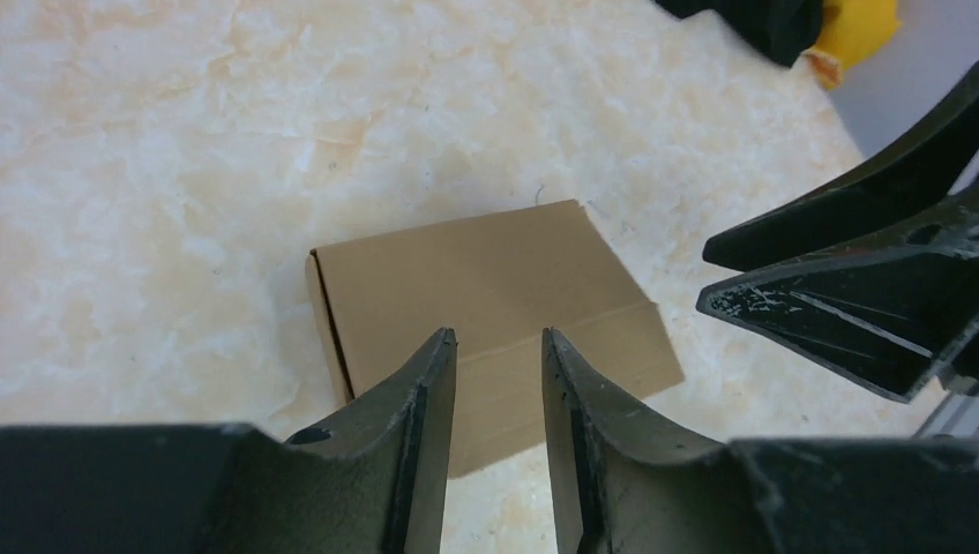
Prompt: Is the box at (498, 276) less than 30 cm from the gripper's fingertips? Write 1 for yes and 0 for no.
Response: 1

